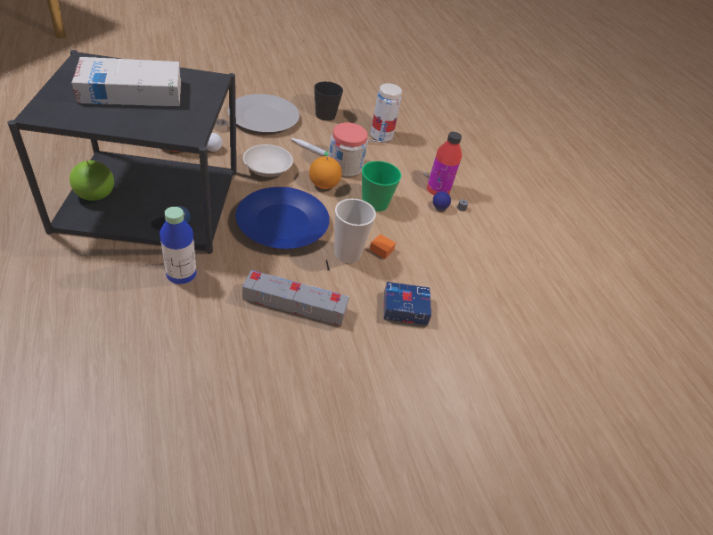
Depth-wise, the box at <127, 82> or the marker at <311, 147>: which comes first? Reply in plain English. The box.
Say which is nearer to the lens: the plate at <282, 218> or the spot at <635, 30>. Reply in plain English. The plate at <282, 218>, it seems.
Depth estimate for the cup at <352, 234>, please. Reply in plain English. It's roughly 1057 mm from the lens.
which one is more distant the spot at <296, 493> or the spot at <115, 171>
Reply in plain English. Looks like the spot at <115, 171>.
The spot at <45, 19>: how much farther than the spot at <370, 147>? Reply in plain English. About 225 mm further away.
